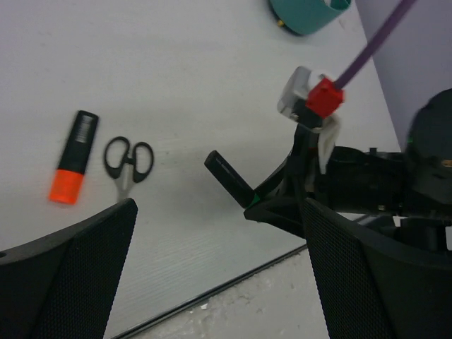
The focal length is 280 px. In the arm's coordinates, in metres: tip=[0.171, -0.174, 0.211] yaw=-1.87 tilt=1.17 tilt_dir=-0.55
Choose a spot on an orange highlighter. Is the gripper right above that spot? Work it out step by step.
Orange highlighter: at (73, 167)
Where the gripper would land: (131, 232)
Gap right in the image ≈ -0.069 m
Gap up in the image ≈ 0.065 m
Image right, in the arm's axes = (cos(yaw), sin(yaw)) = (cos(-1.87), sin(-1.87)) = (-0.295, -0.956)
Image up, in the arm's axes = (-sin(yaw), cos(yaw)) = (0.956, -0.295)
Move = gap right × image right + gap up × image up = -0.069 × (-0.295, -0.956) + 0.065 × (0.956, -0.295) = (0.082, 0.047) m
New position = tip + move = (0.171, -0.174) + (0.082, 0.047) = (0.253, -0.127) m
Distance to move = √(0.082² + 0.047²) = 0.095 m
Lined up (within 0.02 m)? 0.095 ≥ 0.02, so no
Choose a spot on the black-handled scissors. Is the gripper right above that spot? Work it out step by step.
Black-handled scissors: at (128, 159)
Where the gripper would land: (131, 232)
Gap right in the image ≈ -0.012 m
Gap up in the image ≈ 0.086 m
Image right, in the arm's axes = (cos(yaw), sin(yaw)) = (cos(-1.87), sin(-1.87)) = (-0.295, -0.956)
Image up, in the arm's axes = (-sin(yaw), cos(yaw)) = (0.956, -0.295)
Move = gap right × image right + gap up × image up = -0.012 × (-0.295, -0.956) + 0.086 × (0.956, -0.295) = (0.086, -0.014) m
New position = tip + move = (0.171, -0.174) + (0.086, -0.014) = (0.257, -0.188) m
Distance to move = √(0.086² + (-0.014)²) = 0.087 m
Lined up (within 0.02 m)? 0.087 ≥ 0.02, so no
